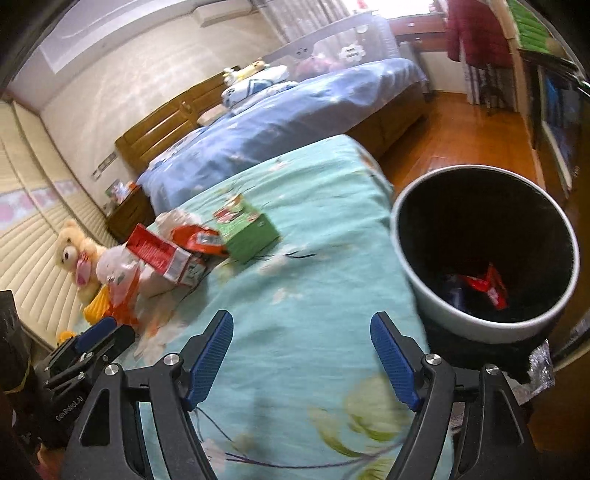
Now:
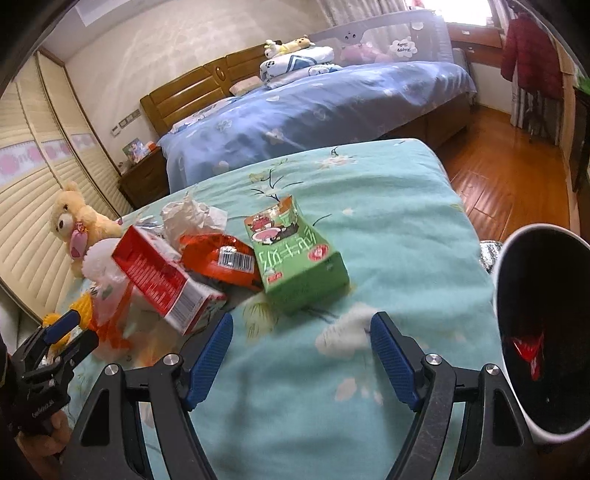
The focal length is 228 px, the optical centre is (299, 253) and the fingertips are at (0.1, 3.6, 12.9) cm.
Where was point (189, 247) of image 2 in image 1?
[176, 233]
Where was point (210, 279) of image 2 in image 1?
[192, 251]
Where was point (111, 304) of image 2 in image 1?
[124, 287]
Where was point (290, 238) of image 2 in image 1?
[240, 216]
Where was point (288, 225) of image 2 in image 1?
[239, 210]
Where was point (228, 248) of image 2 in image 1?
[203, 232]
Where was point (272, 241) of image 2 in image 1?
[229, 221]
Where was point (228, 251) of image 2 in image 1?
[203, 234]
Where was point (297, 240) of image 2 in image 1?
[243, 216]
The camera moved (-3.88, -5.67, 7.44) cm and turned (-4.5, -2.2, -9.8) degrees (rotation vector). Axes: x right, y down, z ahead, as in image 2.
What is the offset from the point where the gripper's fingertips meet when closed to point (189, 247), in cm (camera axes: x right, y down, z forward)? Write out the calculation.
Match in image 1: (176, 233)
Lens distortion: too large to triangulate
Depth ≈ 14.9 cm
Right of the camera ≈ -7.8 cm
Down from the camera ≈ -0.5 cm
From the fingertips = (right, down, depth) − fingertips = (-7.8, -0.5, 14.9) − (0.1, 3.6, 12.9) = (-7.9, -4.1, 2.0) cm
If I closed now, would that point be between the fingertips? no
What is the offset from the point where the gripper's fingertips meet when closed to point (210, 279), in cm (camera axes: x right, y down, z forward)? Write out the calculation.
Match in image 1: (192, 251)
Lens distortion: small
Without the rotation = (192, 251) rotated by (4.5, 2.2, 9.8) degrees = (205, 216)
Disparity in y = 216 − 279 = -63 px
Pixels from centre = 216 − 253 = -37 px
Depth = (focal length × move down − pixels from centre × move ahead) ÷ disparity = (228 × (-5.67) − (-37) × 7.44) ÷ (-63) = (-1292.76 − (-275.28)) ÷ (-63) = -1017.48 ÷ (-63) = 16.2 cm
Right of the camera ≈ -6.7 cm
Down from the camera ≈ 1.9 cm
From the fingertips = (right, down, depth) − fingertips = (-6.7, 1.9, 16.2) − (0.1, 3.6, 12.9) = (-6.8, -1.7, 3.3) cm
If I closed now, would that point be between the fingertips? no
